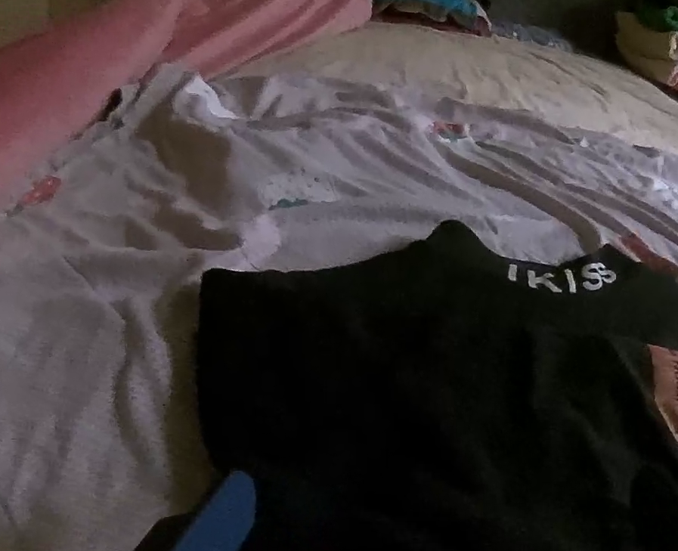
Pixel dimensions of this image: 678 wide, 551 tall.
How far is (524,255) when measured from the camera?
30.8 centimetres

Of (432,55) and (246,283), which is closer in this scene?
(246,283)

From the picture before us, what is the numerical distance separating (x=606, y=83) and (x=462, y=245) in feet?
3.69

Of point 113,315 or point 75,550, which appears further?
point 113,315

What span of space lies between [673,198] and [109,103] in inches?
26.77

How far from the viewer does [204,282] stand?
233mm

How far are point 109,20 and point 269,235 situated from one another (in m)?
0.49

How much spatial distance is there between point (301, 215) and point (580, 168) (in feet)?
1.12

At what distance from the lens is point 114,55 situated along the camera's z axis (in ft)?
1.63

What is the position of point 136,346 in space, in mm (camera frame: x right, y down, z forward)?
(-106, 32, 223)

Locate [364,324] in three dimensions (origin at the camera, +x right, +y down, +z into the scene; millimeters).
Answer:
(12, 24, 227)

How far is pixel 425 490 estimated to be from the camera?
0.15 metres

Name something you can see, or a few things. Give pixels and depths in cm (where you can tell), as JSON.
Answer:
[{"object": "small black garment", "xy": [441, 406], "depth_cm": 18.9}, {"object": "pink blanket", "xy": [25, 111]}]

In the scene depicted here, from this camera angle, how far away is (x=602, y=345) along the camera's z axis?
8.72 inches

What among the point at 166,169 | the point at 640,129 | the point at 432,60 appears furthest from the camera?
the point at 432,60

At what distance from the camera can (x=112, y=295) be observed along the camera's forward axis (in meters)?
0.25

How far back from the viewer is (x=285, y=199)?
0.33 m

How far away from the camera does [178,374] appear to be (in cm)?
21.3
